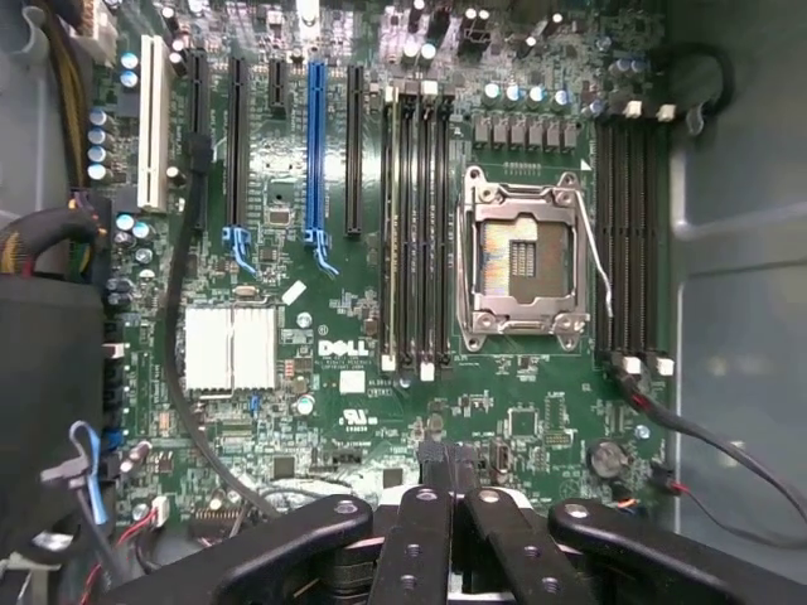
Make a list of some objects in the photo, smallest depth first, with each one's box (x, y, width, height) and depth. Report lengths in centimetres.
1. black cable: [164, 134, 116, 384], 23.7 cm
2. white expansion slot: [137, 35, 37, 178], 24.3 cm
3. black cable: [135, 528, 28, 45], 25.2 cm
4. black expansion slot: [188, 48, 23, 183], 25.4 cm
5. black expansion slot: [226, 57, 24, 169], 25.7 cm
6. black expansion slot: [267, 59, 22, 61], 25.7 cm
7. blue expansion slot: [304, 60, 34, 216], 25.9 cm
8. black cable: [617, 372, 190, 178], 26.2 cm
9. black expansion slot: [344, 66, 20, 171], 26.3 cm
10. black expansion slot: [396, 93, 21, 276], 26.9 cm
11. green computer motherboard: [93, 0, 572, 523], 26.9 cm
12. black expansion slot: [415, 96, 20, 283], 27.1 cm
13. black expansion slot: [434, 95, 20, 273], 27.4 cm
14. black expansion slot: [595, 124, 20, 235], 28.4 cm
15. black expansion slot: [612, 127, 20, 226], 28.5 cm
16. black expansion slot: [625, 121, 23, 233], 28.7 cm
17. black expansion slot: [644, 127, 24, 225], 29.0 cm
18. black cable: [651, 42, 85, 75], 29.3 cm

